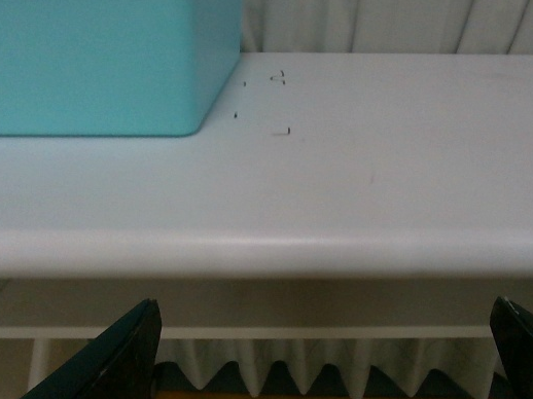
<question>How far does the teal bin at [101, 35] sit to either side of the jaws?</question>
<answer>13.2 centimetres left</answer>
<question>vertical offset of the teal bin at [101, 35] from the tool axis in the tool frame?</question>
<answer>3.7 centimetres up</answer>
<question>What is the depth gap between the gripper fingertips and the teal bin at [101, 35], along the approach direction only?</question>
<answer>about 22.5 centimetres</answer>
